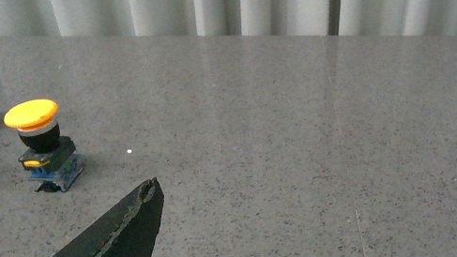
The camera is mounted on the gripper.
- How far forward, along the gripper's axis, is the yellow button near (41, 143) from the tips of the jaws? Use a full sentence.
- The fingertips would come level with the yellow button near (41, 143) after a forward move of 17.6 centimetres.
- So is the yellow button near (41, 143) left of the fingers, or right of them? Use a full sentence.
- Measured against the claw, the yellow button near (41, 143) lies left.
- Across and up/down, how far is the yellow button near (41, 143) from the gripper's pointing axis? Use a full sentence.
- To center the yellow button near (41, 143) on the tool axis, the gripper moves 20.1 centimetres left and 11.4 centimetres down.
